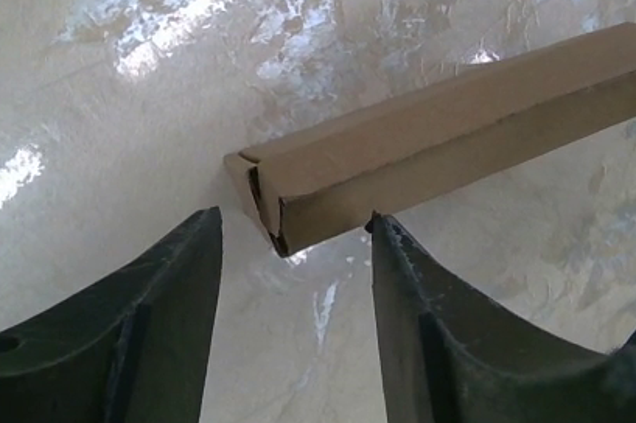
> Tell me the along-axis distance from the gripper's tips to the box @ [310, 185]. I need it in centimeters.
1.2
